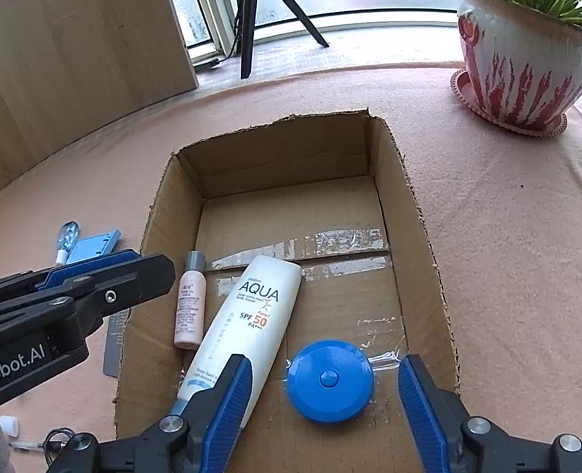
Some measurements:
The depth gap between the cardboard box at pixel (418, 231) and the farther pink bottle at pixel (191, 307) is 4.4 cm.
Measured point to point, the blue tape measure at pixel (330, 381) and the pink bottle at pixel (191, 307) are 10.6 cm apart.
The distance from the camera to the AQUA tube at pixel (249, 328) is 18.5 cm.
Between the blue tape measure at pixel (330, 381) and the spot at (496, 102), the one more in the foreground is the blue tape measure at pixel (330, 381).
